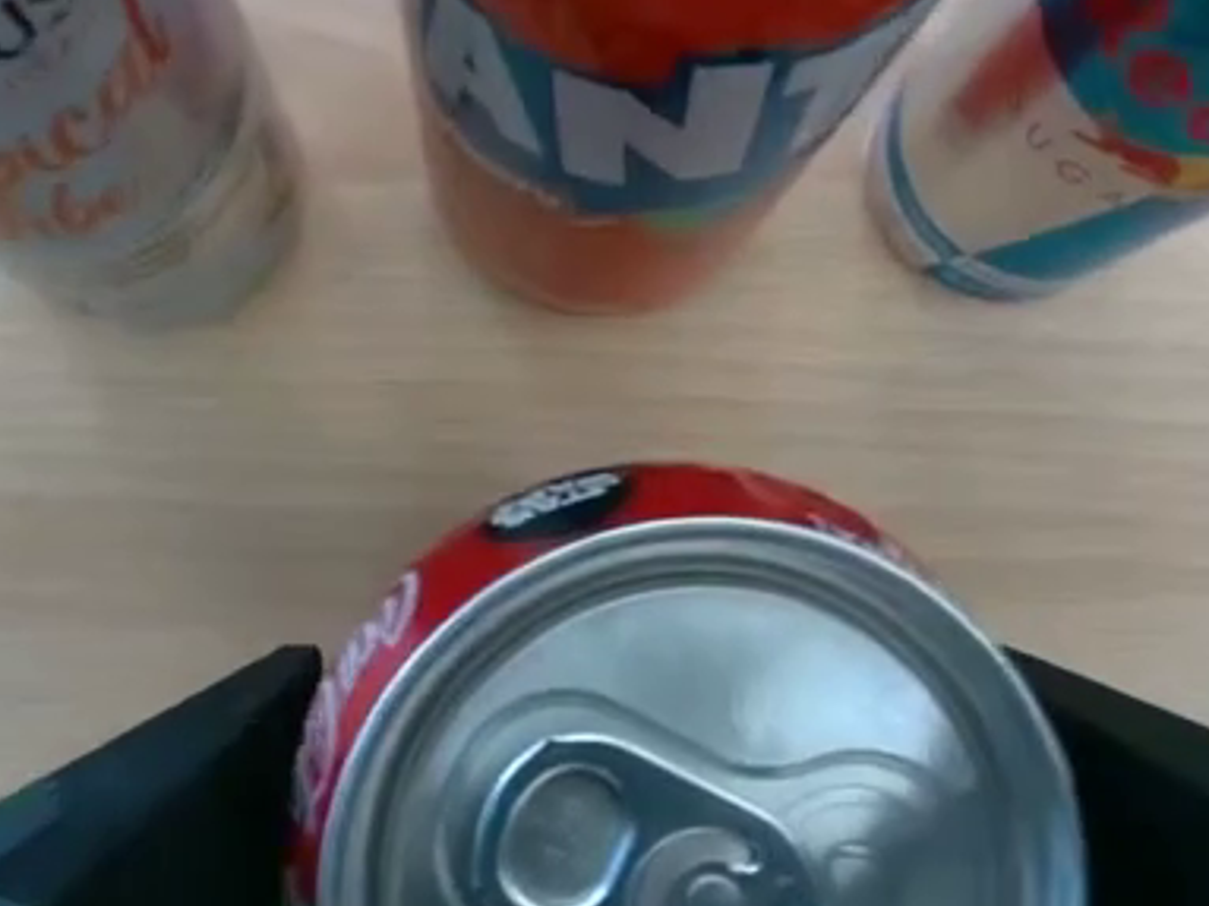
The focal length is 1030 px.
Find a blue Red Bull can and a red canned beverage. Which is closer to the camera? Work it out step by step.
Blue Red Bull can: pixel (1125, 89), depth ≈ 12.9 cm
Red canned beverage: pixel (689, 872), depth ≈ 8.0 cm
Depths: 8.0 < 12.9
Closer to the camera: red canned beverage
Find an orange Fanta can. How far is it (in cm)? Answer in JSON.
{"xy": [642, 86], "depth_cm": 9.8}
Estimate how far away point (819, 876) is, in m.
0.08
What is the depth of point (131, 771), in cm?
7.5
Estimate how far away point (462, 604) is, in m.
0.08
